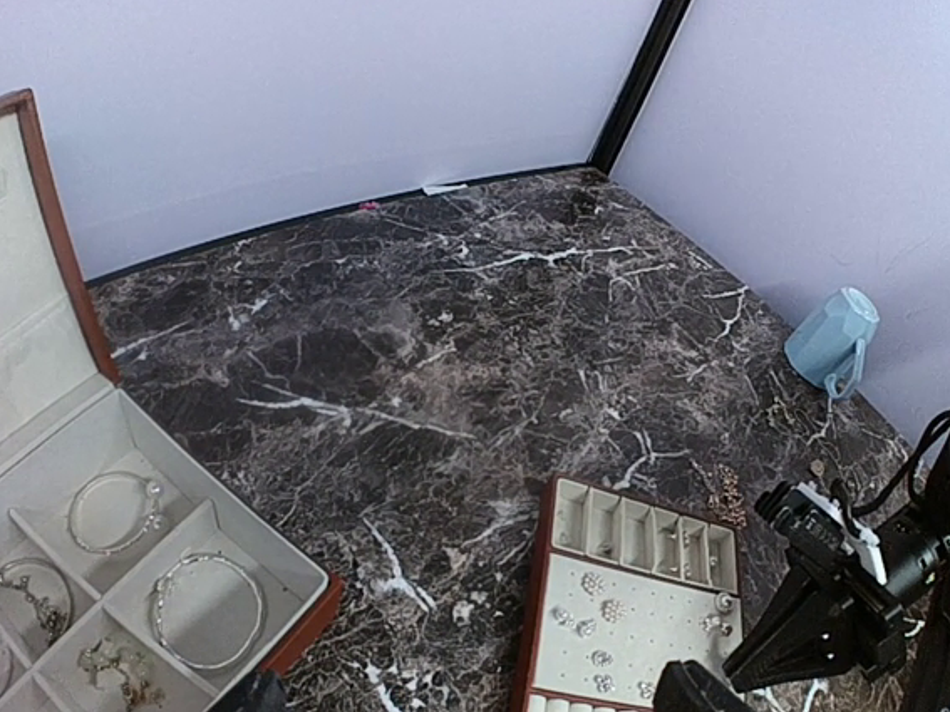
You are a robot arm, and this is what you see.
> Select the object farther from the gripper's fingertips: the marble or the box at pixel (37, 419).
The marble.
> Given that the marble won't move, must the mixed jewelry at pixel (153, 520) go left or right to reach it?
Right.
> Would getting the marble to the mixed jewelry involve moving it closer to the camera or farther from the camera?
Closer.
